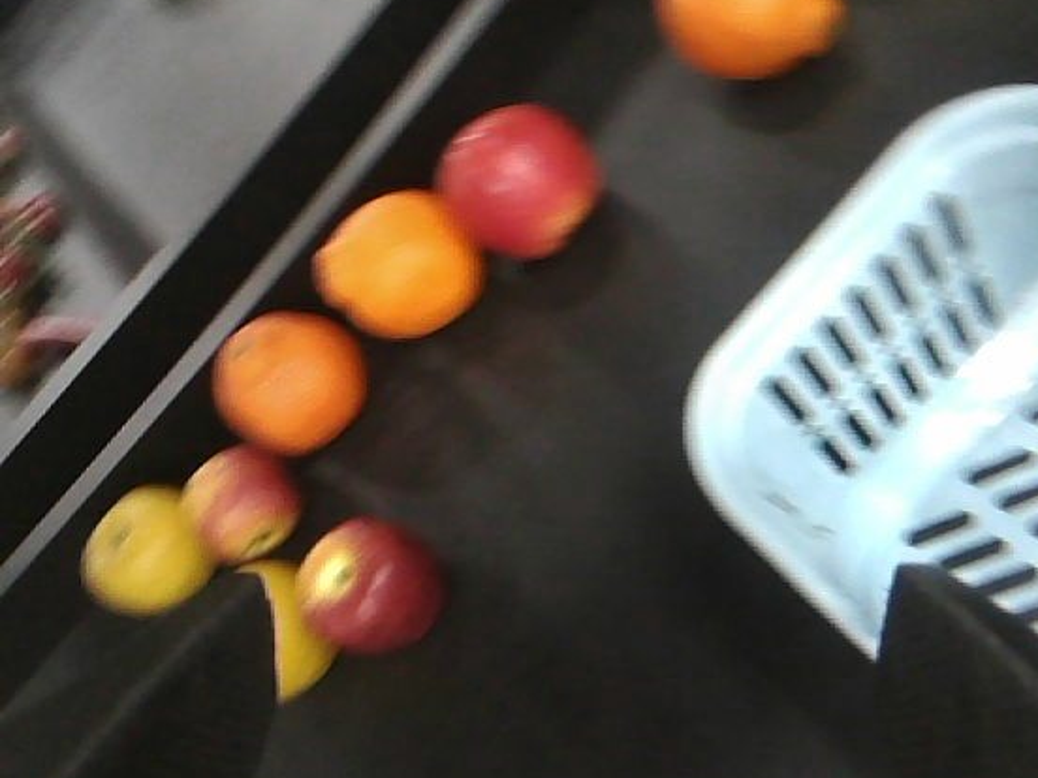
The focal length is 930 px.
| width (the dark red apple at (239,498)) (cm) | 7 |
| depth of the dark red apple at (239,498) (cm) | 59 |
